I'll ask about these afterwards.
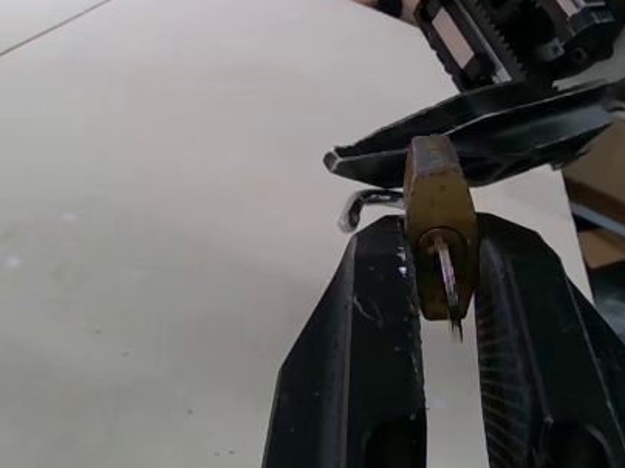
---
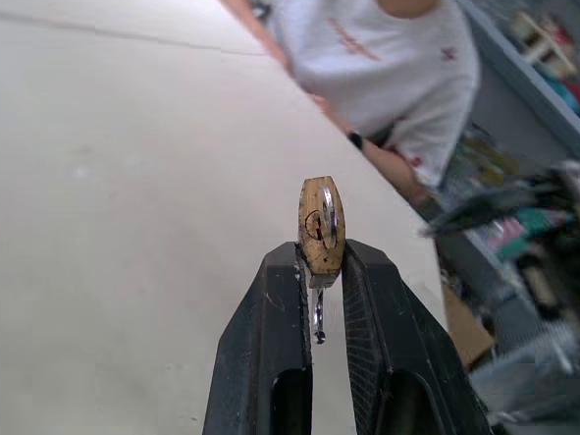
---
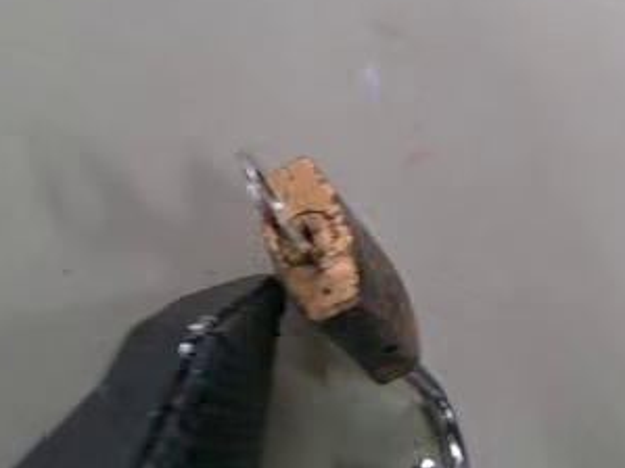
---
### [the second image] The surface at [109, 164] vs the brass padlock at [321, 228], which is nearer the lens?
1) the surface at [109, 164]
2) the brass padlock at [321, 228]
2

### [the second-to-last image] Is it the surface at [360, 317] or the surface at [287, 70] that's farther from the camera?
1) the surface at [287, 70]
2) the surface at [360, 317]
1

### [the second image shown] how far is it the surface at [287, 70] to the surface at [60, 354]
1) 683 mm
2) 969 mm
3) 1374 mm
1

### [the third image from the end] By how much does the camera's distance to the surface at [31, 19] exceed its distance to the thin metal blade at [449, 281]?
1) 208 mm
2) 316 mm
2

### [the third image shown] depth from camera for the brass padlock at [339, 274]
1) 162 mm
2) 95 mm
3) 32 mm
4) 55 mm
2

